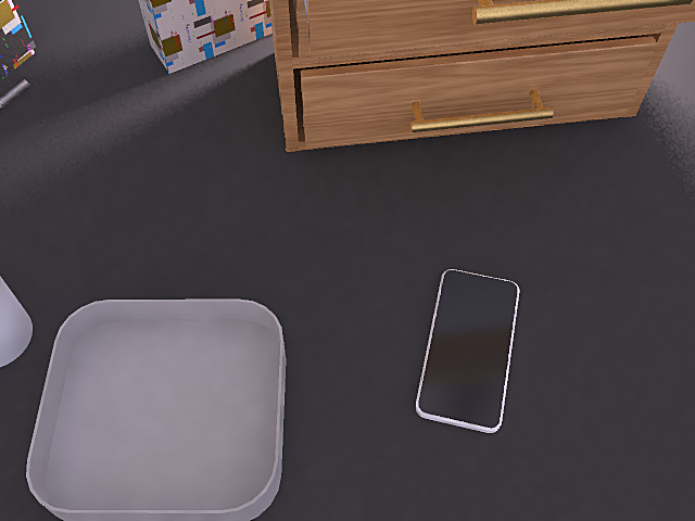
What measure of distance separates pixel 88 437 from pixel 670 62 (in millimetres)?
749

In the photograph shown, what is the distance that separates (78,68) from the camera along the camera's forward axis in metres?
0.87

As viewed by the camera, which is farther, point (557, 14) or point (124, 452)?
point (124, 452)

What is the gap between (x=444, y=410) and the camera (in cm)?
63.3

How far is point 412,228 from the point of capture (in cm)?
74.7

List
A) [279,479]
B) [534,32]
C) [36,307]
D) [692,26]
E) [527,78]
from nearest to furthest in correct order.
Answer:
[534,32] → [279,479] → [36,307] → [527,78] → [692,26]

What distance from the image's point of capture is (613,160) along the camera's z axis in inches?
31.37

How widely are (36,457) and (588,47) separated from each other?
24.24 inches

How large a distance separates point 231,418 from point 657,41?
545 millimetres

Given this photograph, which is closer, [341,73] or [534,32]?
[534,32]

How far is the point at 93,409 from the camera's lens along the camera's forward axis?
2.088ft

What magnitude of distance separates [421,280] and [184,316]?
0.737 feet

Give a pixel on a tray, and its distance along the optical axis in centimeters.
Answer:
(162,413), 63.5 centimeters

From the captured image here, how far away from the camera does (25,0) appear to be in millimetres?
938

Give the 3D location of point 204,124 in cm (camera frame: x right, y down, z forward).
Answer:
(-15.8, -15.1, 82.3)

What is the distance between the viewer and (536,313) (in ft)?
2.28

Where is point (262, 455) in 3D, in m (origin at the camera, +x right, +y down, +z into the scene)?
(-0.070, 0.161, 0.616)

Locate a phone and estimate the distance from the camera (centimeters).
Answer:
[469, 352], 66.3 centimeters

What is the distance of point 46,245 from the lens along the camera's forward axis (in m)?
0.73
